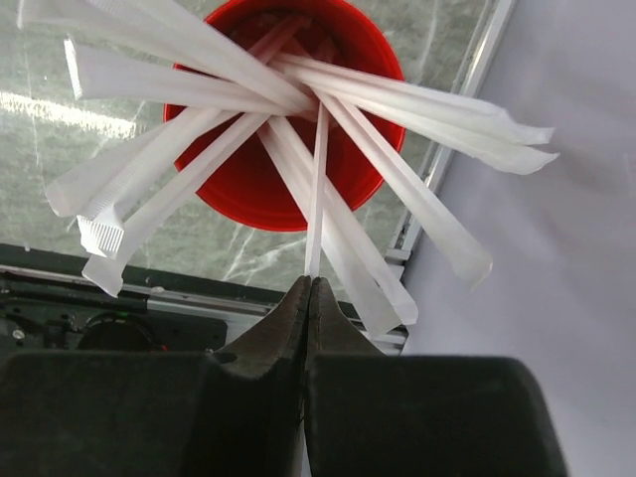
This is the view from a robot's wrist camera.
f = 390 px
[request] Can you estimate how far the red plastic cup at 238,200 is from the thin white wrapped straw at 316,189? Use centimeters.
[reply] 4.3cm
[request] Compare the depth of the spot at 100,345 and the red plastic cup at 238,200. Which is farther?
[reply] the spot at 100,345
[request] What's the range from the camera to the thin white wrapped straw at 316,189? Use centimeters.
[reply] 18.1cm
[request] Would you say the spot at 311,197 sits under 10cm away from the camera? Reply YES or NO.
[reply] NO
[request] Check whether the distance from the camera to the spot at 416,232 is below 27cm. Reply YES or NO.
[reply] NO
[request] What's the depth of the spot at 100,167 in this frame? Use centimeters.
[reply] 13.0cm
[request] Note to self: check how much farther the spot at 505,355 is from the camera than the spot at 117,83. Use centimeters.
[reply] 16.5cm
